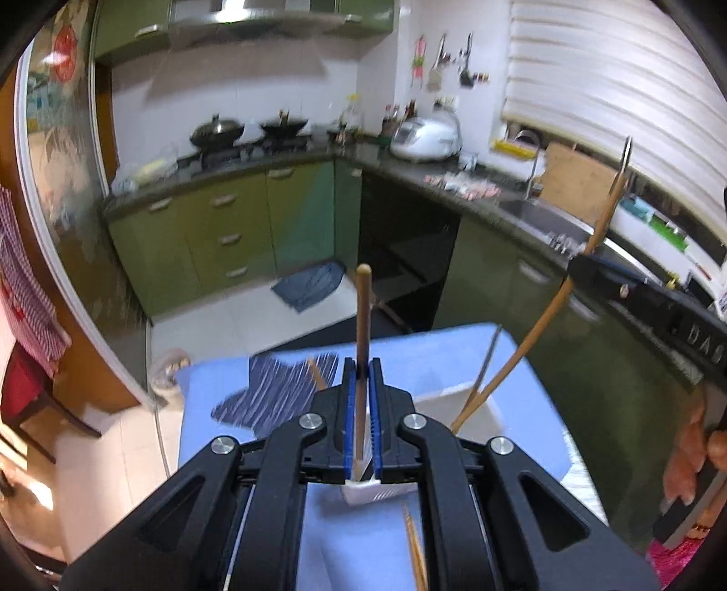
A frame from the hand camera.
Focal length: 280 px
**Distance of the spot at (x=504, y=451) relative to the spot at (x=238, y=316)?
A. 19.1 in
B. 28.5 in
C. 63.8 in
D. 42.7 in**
C. 63.8 in

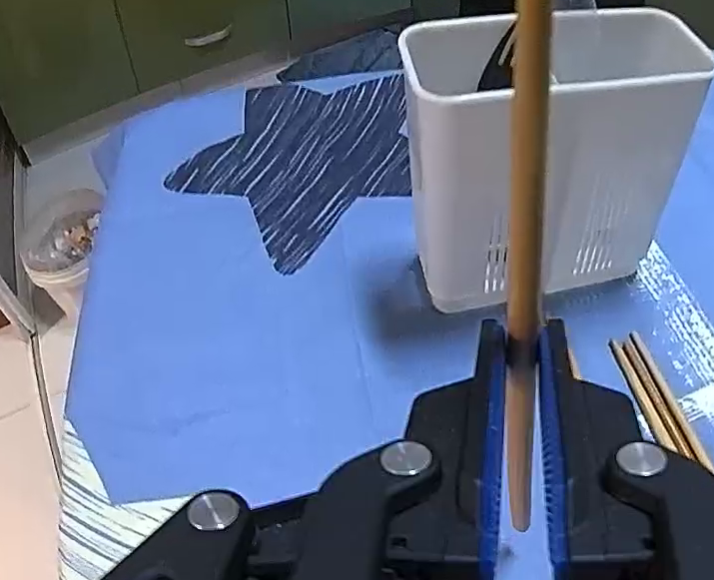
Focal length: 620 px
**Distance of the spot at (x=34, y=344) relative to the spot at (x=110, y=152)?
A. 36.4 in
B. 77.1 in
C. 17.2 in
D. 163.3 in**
A. 36.4 in

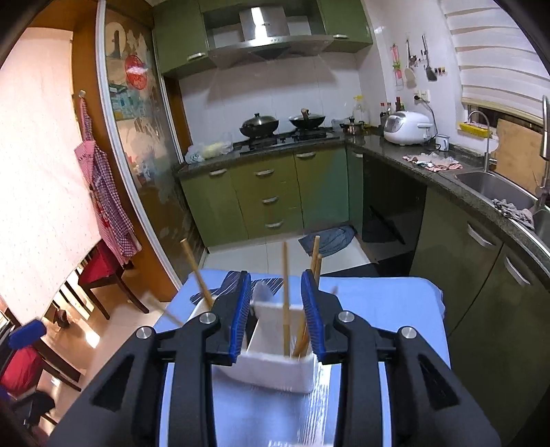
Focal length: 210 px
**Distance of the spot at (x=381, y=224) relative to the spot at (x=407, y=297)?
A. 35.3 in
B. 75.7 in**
A. 35.3 in

